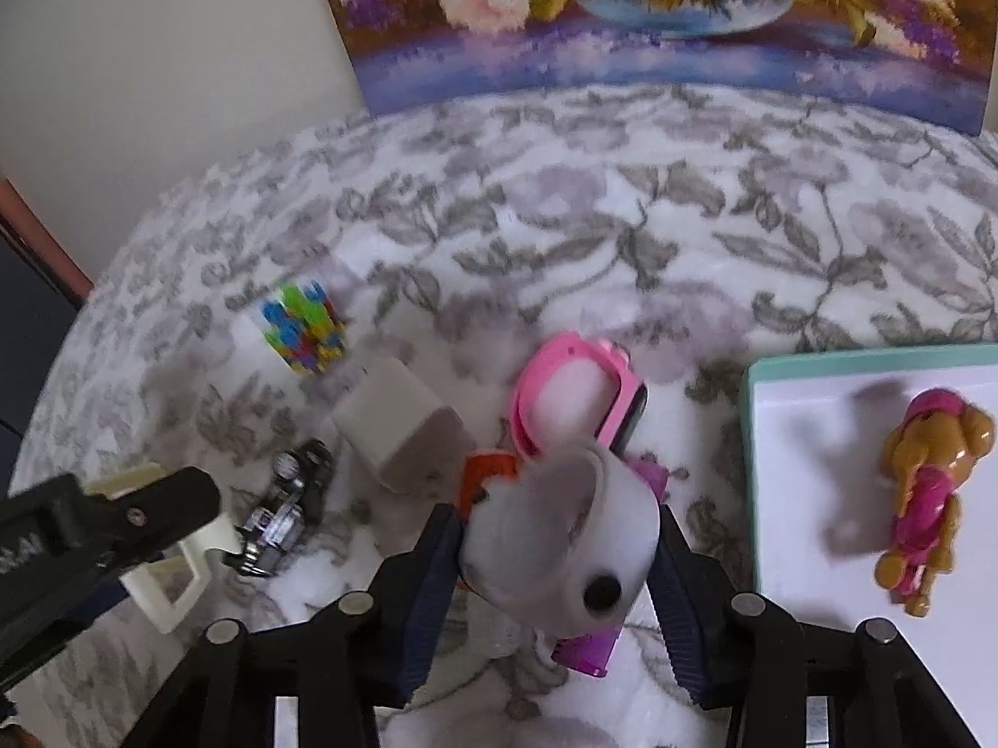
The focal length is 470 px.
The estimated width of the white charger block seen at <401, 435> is 5.2cm.
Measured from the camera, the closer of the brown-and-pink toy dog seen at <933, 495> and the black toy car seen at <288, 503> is the brown-and-pink toy dog.
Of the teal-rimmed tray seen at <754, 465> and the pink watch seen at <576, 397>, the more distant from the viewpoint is the pink watch.
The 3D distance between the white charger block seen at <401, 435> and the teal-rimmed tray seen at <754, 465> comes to 12.9cm.
